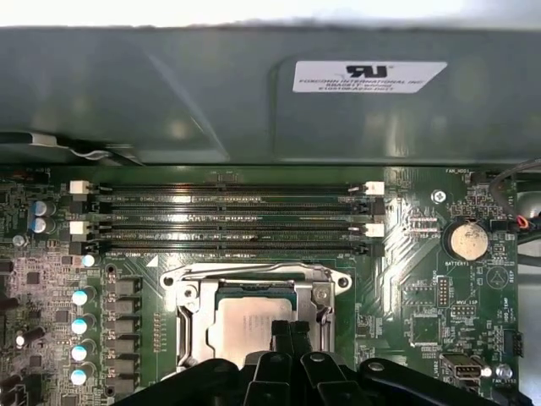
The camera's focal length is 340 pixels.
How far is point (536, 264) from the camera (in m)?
0.196
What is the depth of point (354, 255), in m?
0.181
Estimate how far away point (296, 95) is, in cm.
8.5
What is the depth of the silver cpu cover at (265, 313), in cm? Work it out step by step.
Real span ≈ 8.2 cm
Endpoints: (177, 317), (333, 310)
Apparent span = sqrt((333 - 177)^2 + (317 - 310)^2) = 156 px
Distance from the camera = focal length * real span / apparent span = 340 * 8.2 / 156 = 17.9 cm
